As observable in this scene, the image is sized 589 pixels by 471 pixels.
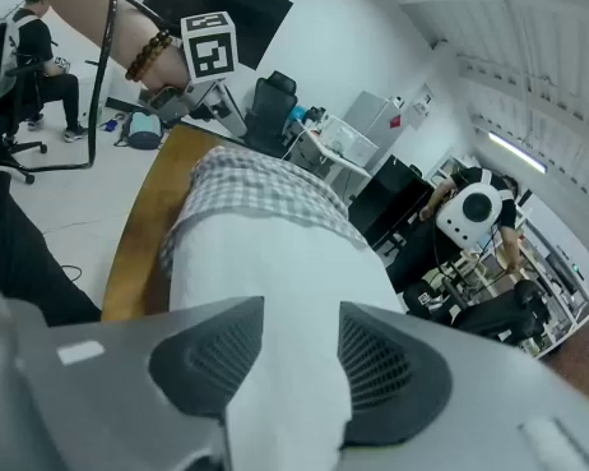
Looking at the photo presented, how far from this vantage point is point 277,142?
6.279ft

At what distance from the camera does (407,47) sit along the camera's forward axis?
4.896 feet

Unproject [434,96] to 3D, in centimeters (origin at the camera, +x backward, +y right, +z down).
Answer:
(-198.2, 201.9, -195.2)

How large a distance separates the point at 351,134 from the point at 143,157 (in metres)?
1.827

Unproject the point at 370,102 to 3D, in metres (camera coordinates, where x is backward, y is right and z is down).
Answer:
(-1.777, 0.843, -1.464)

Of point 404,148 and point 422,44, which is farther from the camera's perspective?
point 404,148

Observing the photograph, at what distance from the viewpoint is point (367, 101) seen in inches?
71.02

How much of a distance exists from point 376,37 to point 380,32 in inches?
3.32

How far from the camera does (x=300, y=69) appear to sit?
1615 mm

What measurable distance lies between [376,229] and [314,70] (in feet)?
5.897

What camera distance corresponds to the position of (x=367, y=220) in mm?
1695

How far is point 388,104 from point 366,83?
1.671 feet

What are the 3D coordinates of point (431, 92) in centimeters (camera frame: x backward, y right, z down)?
(-193.4, 194.4, -197.0)

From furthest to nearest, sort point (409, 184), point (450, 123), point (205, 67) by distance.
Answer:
1. point (450, 123)
2. point (409, 184)
3. point (205, 67)

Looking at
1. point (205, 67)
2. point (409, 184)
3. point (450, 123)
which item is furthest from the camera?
point (450, 123)

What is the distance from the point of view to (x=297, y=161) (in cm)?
241.1

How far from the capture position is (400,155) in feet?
8.649

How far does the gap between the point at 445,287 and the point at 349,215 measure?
109.4cm

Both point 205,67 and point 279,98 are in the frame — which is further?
point 279,98

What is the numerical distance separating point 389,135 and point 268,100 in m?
1.404

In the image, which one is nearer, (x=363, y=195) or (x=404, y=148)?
(x=363, y=195)

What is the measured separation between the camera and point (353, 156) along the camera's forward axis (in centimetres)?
149.8

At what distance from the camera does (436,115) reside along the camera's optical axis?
222.1 centimetres
